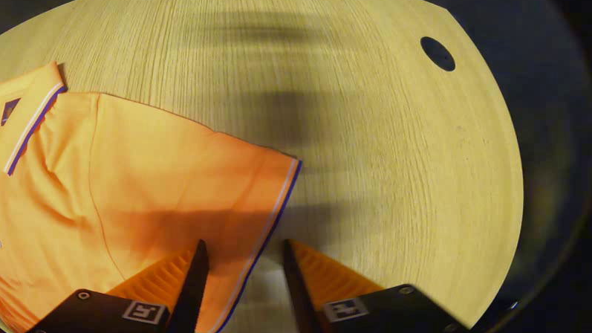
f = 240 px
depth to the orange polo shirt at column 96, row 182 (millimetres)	122
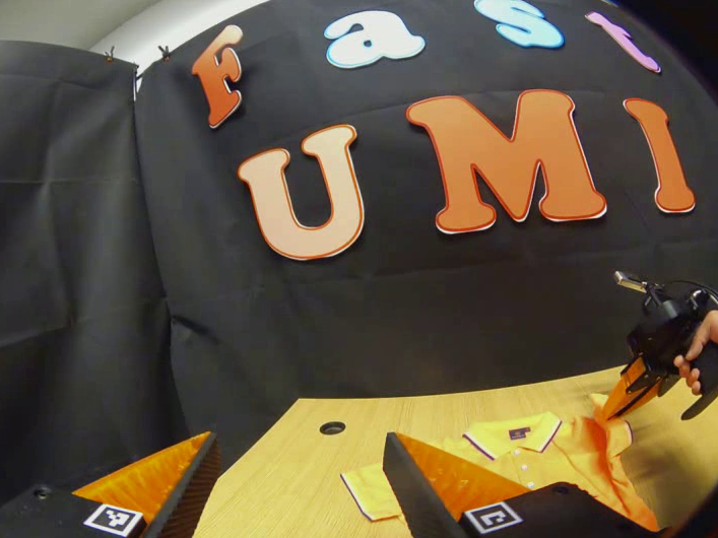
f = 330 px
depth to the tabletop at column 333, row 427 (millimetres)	618
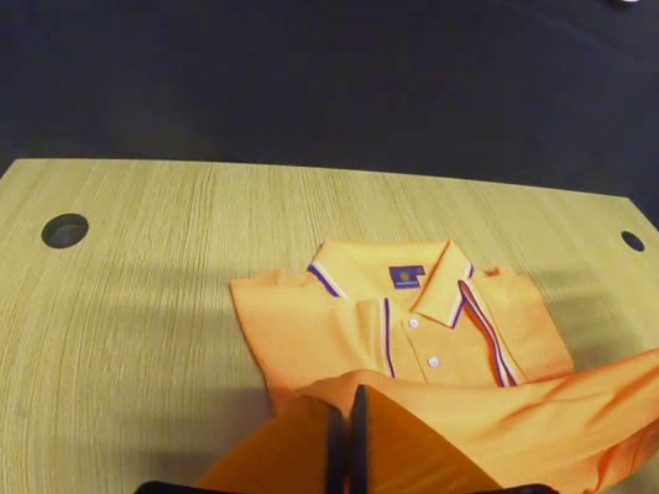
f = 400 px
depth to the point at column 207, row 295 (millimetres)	351
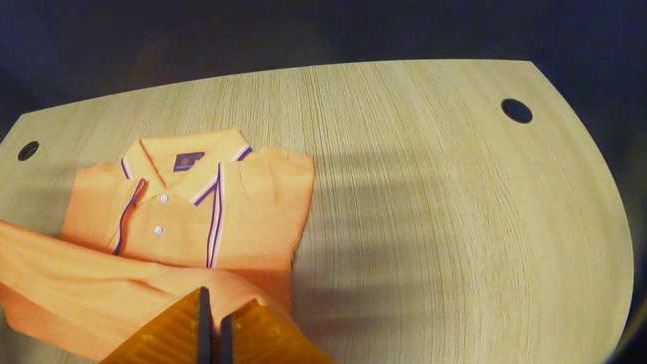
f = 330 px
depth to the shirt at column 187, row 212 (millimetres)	342
